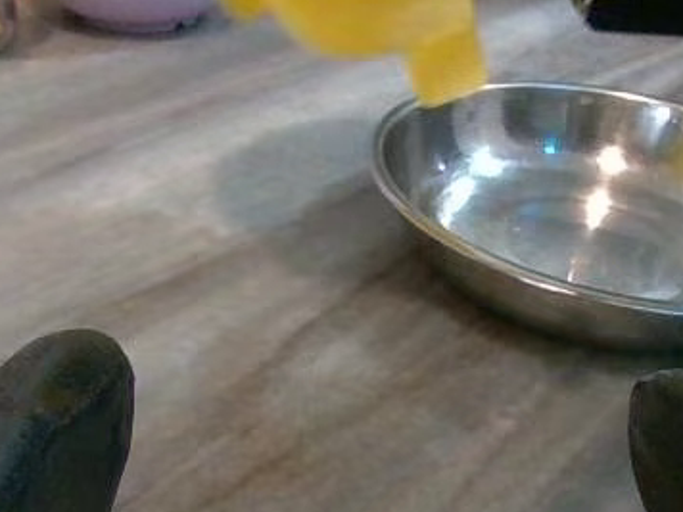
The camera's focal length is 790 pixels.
which is nearer, the surface at <238, 98> or the surface at <405, 127>
surface at <405, 127>

Is it the surface at <507, 256> or the surface at <467, 411> that's closer to the camera?
surface at <467, 411>

Report the point-to-point distance between the surface at <442, 121> and the surface at <71, 2>. Answer in mm. Number only.
232

